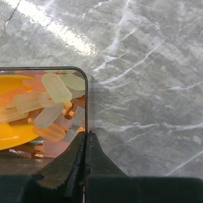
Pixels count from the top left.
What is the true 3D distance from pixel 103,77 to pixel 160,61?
About 0.050 m
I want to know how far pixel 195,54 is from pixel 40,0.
About 0.141 m
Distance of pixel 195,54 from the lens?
About 0.187 m
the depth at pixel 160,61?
About 0.189 m
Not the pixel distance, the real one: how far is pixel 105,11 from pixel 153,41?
About 0.049 m
